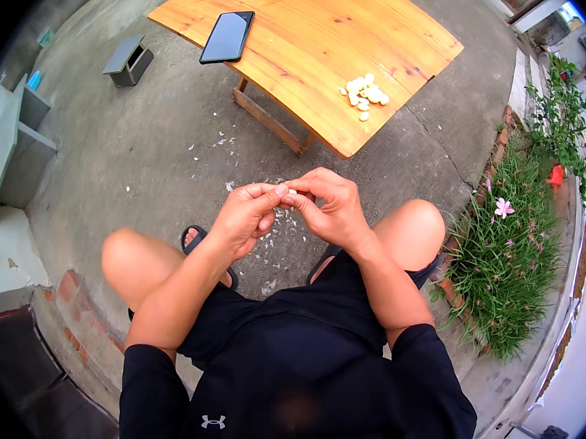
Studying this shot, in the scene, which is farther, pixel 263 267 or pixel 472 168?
pixel 472 168

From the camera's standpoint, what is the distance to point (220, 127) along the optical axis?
2.671 ft

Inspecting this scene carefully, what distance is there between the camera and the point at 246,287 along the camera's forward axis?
0.781 metres

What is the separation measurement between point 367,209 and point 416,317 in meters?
0.575

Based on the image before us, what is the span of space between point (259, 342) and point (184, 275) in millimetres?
160

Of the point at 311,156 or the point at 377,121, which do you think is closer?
the point at 377,121

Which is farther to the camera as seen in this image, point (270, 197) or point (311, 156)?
point (311, 156)

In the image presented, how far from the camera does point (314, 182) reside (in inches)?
11.96

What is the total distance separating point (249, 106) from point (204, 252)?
2.276 feet

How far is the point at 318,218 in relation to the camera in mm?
311

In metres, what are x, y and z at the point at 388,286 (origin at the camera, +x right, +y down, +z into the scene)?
(0.151, 0.105, 0.322)

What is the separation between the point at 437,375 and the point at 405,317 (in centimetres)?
12.4

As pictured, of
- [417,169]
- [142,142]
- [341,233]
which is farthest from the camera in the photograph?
[417,169]

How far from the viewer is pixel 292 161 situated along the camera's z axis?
0.834 metres

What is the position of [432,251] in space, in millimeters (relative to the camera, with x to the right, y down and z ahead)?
(277, 63, 385)

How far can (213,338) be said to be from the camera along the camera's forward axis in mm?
391

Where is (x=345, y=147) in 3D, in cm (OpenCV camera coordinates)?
(7.7, -10.7, 31.3)

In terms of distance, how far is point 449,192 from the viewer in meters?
0.893

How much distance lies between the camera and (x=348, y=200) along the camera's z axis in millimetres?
293

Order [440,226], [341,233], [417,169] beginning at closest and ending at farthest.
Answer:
[341,233] → [440,226] → [417,169]

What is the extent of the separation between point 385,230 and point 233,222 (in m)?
0.289

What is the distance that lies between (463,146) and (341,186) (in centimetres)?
112.7

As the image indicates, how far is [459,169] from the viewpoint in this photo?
903mm
